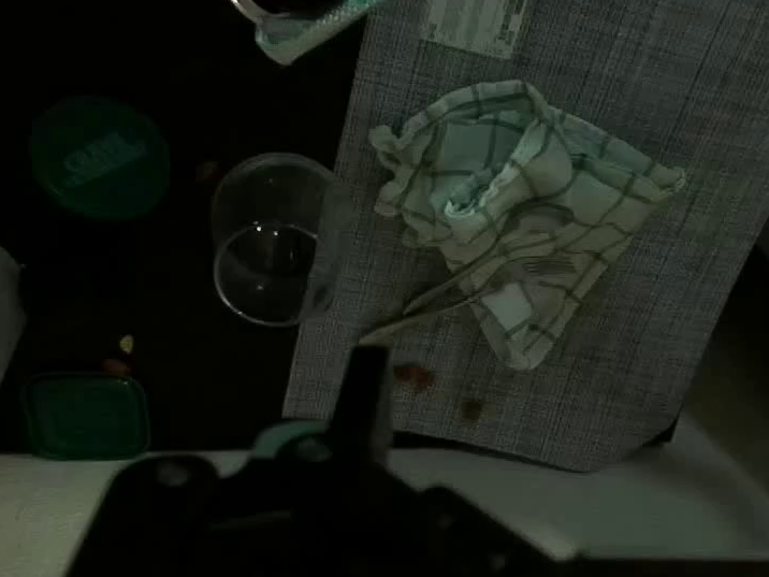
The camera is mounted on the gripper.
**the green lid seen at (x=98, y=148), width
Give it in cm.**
8 centimetres.

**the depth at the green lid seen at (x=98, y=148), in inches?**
20 inches.

